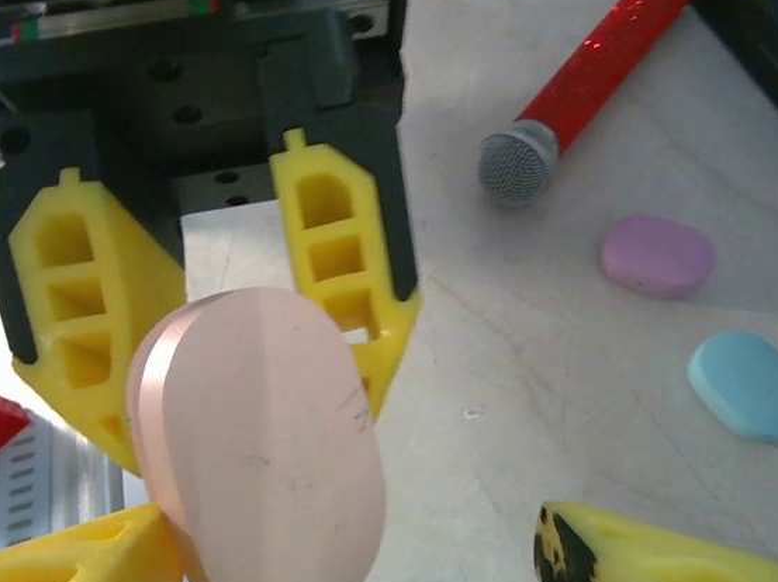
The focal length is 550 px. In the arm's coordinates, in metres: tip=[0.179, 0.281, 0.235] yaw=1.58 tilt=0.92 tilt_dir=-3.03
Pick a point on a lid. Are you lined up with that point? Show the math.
Lid: pixel (266, 464)
Where the gripper would land if lowered straight down: (359, 532)
Error right in the picture ≈ -0.012 m
Error up in the picture ≈ 0.008 m
Picture right, in the arm's axes = (cos(yaw), sin(yaw)) = (cos(1.58), sin(1.58)) = (-0.009, 1.000)
Picture up, in the arm's axes = (-sin(yaw), cos(yaw)) = (-1.000, -0.009)
Move = error right × picture right + error up × picture up = -0.012 × (-0.009, 1.000) + 0.008 × (-1.000, -0.009) = (-0.008, -0.012) m
Target = tip + move = (0.179, 0.281) + (-0.008, -0.012) = (0.171, 0.269) m
Length of the move = √((-0.008)² + (-0.012)²) = 0.014 m
Lined up (within 0.02 m)? 0.014 < 0.02, so yes
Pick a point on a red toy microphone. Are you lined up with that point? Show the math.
Red toy microphone: pixel (583, 83)
Where the gripper would land if lowered straight down: (359, 532)
Error right in the picture ≈ 0.128 m
Error up in the picture ≈ 0.289 m
Picture right, in the arm's axes = (cos(yaw), sin(yaw)) = (cos(1.58), sin(1.58)) = (-0.009, 1.000)
Picture up, in the arm's axes = (-sin(yaw), cos(yaw)) = (-1.000, -0.009)
Move = error right × picture right + error up × picture up = 0.128 × (-0.009, 1.000) + 0.289 × (-1.000, -0.009) = (-0.290, 0.125) m
Target = tip + move = (0.179, 0.281) + (-0.290, 0.125) = (-0.111, 0.406) m
Length of the move = √((-0.290)² + 0.125²) = 0.316 m
Lined up (within 0.02 m)? 0.316 ≥ 0.02, so no
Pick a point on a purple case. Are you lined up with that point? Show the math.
Purple case: pixel (656, 256)
Where the gripper would land if lowered straight down: (359, 532)
Error right in the picture ≈ 0.146 m
Error up in the picture ≈ 0.161 m
Picture right, in the arm's axes = (cos(yaw), sin(yaw)) = (cos(1.58), sin(1.58)) = (-0.009, 1.000)
Picture up, in the arm's axes = (-sin(yaw), cos(yaw)) = (-1.000, -0.009)
Move = error right × picture right + error up × picture up = 0.146 × (-0.009, 1.000) + 0.161 × (-1.000, -0.009) = (-0.162, 0.145) m
Target = tip + move = (0.179, 0.281) + (-0.162, 0.145) = (0.017, 0.426) m
Length of the move = √((-0.162)² + 0.145²) = 0.217 m
Lined up (within 0.02 m)? 0.217 ≥ 0.02, so no
